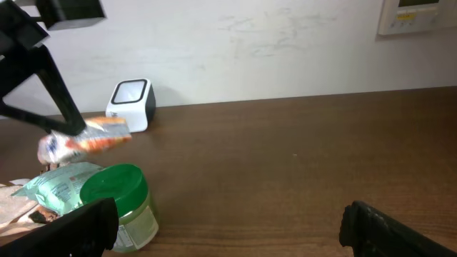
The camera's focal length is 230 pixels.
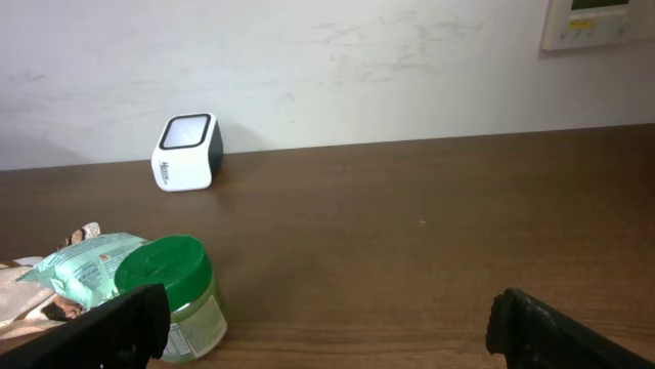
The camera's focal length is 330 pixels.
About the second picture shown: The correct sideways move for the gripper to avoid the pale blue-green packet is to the right.
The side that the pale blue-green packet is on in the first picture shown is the left.
